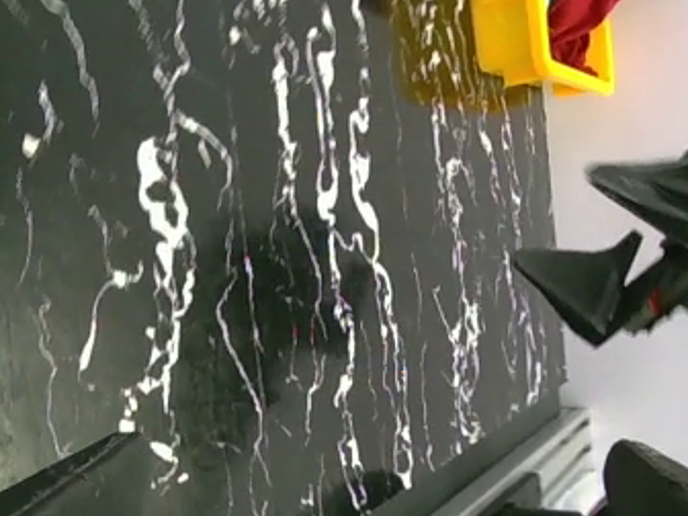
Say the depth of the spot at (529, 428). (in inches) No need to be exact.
30 in
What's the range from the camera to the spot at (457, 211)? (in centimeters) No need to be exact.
61 cm
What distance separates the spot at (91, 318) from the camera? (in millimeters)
297 mm
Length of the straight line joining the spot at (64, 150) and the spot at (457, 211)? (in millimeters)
360 mm
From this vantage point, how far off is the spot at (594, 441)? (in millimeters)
882 mm
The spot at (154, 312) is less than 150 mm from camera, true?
no
